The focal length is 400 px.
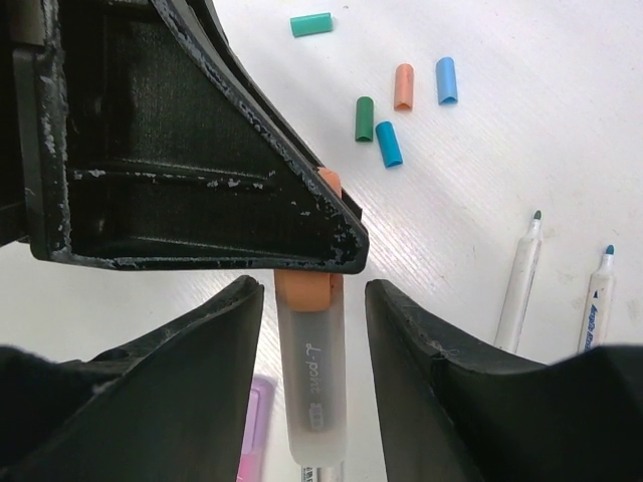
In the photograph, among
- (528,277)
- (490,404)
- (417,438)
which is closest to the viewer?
(490,404)

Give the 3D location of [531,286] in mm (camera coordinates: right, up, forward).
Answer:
(138, -32, 253)

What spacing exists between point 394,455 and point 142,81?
0.364ft

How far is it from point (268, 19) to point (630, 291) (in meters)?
0.32

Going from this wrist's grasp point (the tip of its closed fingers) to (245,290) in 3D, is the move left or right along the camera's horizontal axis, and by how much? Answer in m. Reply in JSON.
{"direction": "left", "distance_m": 0.021}

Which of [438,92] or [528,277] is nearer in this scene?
[528,277]

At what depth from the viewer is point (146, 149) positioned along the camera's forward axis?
10.0cm

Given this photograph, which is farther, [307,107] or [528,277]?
[307,107]

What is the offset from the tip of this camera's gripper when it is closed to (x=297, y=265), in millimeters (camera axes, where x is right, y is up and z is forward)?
(-4, 11, -36)

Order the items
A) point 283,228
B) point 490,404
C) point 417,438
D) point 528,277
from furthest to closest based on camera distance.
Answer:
1. point 528,277
2. point 283,228
3. point 417,438
4. point 490,404

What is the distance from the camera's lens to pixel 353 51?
293mm

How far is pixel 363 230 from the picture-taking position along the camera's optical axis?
0.11 m

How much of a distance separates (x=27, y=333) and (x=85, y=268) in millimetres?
70

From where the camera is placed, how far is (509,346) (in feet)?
0.82

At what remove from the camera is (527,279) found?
0.25 meters

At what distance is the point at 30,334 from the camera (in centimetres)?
30.7

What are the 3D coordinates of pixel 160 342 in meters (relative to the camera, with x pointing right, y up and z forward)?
(-0.033, -0.022, 0.082)

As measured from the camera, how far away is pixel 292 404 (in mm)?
145

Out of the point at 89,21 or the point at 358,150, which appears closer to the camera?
the point at 89,21

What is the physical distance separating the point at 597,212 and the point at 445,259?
0.10m

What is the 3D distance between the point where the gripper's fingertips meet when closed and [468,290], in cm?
15.0

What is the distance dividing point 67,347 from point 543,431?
0.34 metres

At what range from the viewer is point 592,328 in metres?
0.24

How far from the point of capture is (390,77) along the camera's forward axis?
11.25 inches

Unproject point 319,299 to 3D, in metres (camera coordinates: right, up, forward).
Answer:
(0.000, -0.019, 0.124)

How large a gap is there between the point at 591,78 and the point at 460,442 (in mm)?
294

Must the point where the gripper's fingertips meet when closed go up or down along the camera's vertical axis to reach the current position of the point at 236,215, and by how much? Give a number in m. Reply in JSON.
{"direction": "up", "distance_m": 0.025}
